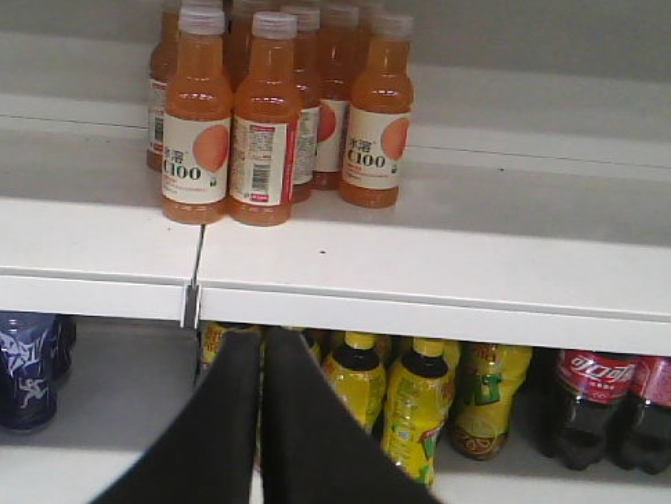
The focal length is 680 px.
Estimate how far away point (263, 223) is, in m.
0.661
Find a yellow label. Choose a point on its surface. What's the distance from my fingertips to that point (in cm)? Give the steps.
Where the fingertips would meet: pixel (263, 380), depth ≈ 12.0 cm
Yellow label: pixel (419, 400), depth ≈ 67.9 cm
Ahead = object depth − fingertip depth = 67.9 − 12.0 = 55.9 cm
Right of the fingertips ≈ 15.5 cm
Down from the fingertips ≈ 15.9 cm
Distance = √(ahead² + right² + down²) = √(55.9² + 15.5² + 15.9²) = 60.1 cm
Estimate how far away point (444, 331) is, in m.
0.570
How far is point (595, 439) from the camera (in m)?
0.783
